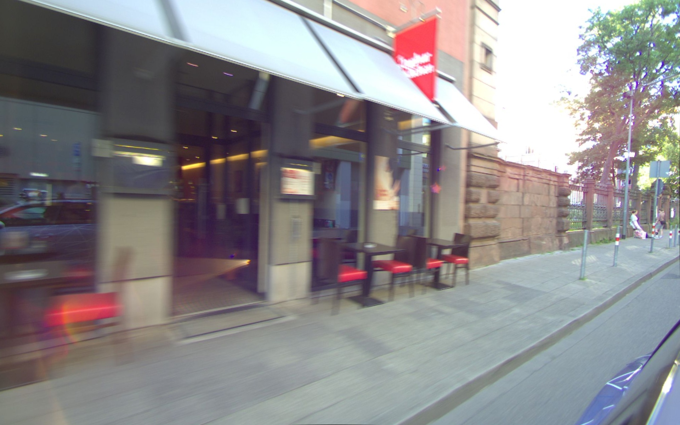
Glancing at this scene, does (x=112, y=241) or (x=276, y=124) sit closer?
(x=112, y=241)

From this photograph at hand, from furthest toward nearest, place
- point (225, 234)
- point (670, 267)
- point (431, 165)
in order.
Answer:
1. point (670, 267)
2. point (431, 165)
3. point (225, 234)

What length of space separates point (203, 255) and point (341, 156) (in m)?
4.72

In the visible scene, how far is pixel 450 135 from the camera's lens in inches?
271

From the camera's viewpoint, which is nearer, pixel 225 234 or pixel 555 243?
pixel 225 234

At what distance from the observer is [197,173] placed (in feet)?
59.8

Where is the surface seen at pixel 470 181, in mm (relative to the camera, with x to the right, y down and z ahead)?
(2937, -576, 7669)

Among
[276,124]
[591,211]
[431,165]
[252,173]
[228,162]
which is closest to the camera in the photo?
[276,124]

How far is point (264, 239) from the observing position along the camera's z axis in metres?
4.64

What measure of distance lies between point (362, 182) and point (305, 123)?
1.57m

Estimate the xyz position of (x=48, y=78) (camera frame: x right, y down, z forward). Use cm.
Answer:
(-249, -108, 305)

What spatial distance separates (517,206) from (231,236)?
756 cm

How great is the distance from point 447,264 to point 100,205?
5.85m

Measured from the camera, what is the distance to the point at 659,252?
12.4 meters

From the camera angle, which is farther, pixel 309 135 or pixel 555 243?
pixel 555 243

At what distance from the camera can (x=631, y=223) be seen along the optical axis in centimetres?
1851

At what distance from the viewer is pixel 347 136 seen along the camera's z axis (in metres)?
5.35

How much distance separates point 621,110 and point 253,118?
841 inches

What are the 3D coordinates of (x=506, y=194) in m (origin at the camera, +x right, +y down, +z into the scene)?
(4.38, -0.33, 9.00)

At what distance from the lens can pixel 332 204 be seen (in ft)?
32.1

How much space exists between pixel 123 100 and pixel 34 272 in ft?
5.34

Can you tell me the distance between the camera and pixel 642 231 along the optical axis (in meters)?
18.5

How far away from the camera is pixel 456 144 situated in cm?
702
